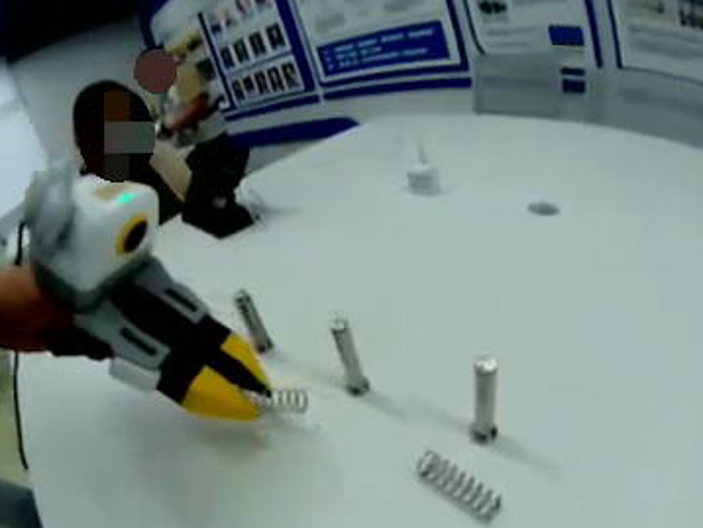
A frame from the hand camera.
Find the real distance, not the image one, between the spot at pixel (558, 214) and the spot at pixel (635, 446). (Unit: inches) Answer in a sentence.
The estimated distance from the spot at pixel (635, 446) to the spot at pixel (558, 214) is 12.7 inches.
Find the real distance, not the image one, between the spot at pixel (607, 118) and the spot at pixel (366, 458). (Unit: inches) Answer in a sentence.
The estimated distance from the spot at pixel (366, 458) to the spot at pixel (607, 118) is 38.8 inches.
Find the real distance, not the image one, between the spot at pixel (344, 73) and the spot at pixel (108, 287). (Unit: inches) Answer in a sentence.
The estimated distance from the spot at pixel (108, 287) to the spot at pixel (344, 73) is 109.4 inches.
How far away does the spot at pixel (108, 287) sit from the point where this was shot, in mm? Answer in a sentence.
In camera coordinates, the spot at pixel (108, 287) has a depth of 223 millimetres.
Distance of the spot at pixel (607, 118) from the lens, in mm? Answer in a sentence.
Seen from the camera, the spot at pixel (607, 118) lies at a depth of 820 millimetres.
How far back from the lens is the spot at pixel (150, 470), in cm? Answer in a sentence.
In this image, the depth of the spot at pixel (150, 470) is roughly 24.6 centimetres.
